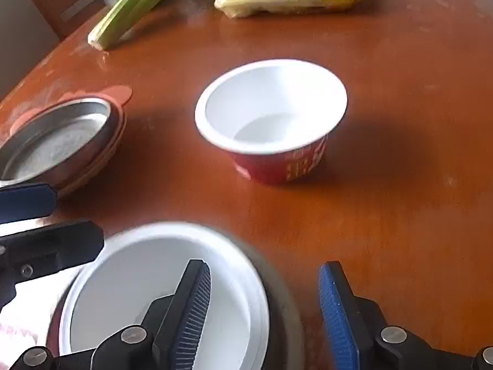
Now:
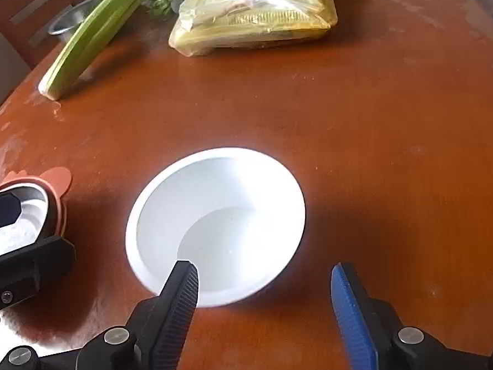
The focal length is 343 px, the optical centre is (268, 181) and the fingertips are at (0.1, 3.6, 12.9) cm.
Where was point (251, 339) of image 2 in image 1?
[297, 209]
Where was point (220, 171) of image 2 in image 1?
[274, 79]
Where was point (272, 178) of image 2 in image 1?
[318, 81]
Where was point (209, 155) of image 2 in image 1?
[266, 64]
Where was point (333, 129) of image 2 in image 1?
[360, 70]
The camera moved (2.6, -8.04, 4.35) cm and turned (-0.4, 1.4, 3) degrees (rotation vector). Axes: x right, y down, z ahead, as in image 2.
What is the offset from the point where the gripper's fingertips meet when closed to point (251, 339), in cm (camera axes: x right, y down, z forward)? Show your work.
Same point in image 1: (297, 209)
Lens distortion: too large to triangulate
Depth ≈ 19.7 cm
Right of the camera ≈ -1.0 cm
Down from the camera ≈ 9.8 cm
Offset = (right, down, depth) - fingertips = (-1.0, 9.8, 19.7) - (0.1, 3.6, 12.9) = (-1.1, 6.2, 6.8) cm
If I closed now, would that point be between the fingertips? no
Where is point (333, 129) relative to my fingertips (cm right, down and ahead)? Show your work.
Same point in image 1: (360, 70)
Lens distortion: too large to triangulate
Depth ≈ 30.4 cm
Right of the camera ≈ 5.9 cm
Down from the camera ≈ -4.7 cm
Offset = (right, down, depth) - fingertips = (5.9, -4.7, 30.4) - (0.1, 3.6, 12.9) = (5.8, -8.3, 17.5) cm
If I closed now, would that point be between the fingertips? no
